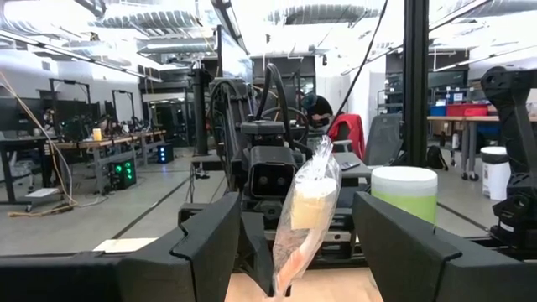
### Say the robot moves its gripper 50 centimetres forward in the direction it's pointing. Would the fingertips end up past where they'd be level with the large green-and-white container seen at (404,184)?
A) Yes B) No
A) Yes

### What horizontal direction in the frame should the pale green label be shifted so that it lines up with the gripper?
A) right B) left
B) left

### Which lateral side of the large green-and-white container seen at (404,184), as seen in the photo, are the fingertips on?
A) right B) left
B) left

